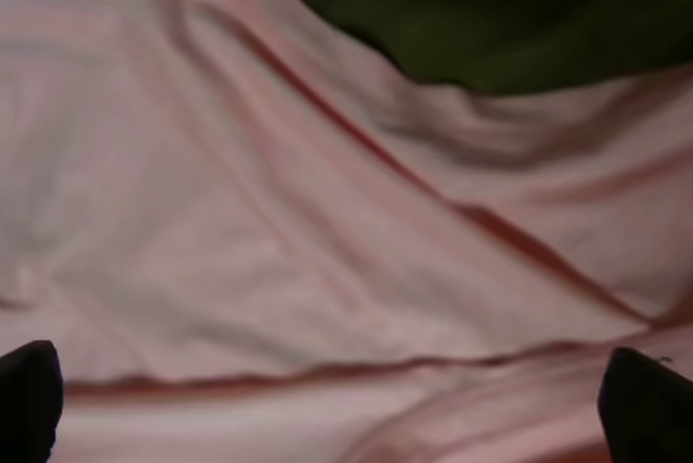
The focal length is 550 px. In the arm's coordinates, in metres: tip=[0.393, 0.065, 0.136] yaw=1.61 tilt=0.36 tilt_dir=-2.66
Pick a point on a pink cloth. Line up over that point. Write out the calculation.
Pink cloth: pixel (128, 172)
Spot straight below the gripper: (385, 239)
Error right in the picture ≈ -0.118 m
Error up in the picture ≈ 0.026 m
Picture right, in the arm's axes = (cos(yaw), sin(yaw)) = (cos(1.61), sin(1.61)) = (-0.039, 0.999)
Picture up, in the arm's axes = (-sin(yaw), cos(yaw)) = (-0.999, -0.039)
Move = error right × picture right + error up × picture up = -0.118 × (-0.039, 0.999) + 0.026 × (-0.999, -0.039) = (-0.021, -0.119) m
Goal = tip + move = (0.393, 0.065) + (-0.021, -0.119) = (0.372, -0.054) m
Distance to move = √((-0.021)² + (-0.119)²) = 0.121 m
Lined up to begin with (within 0.02 m)? 0.121 ≥ 0.02, so no
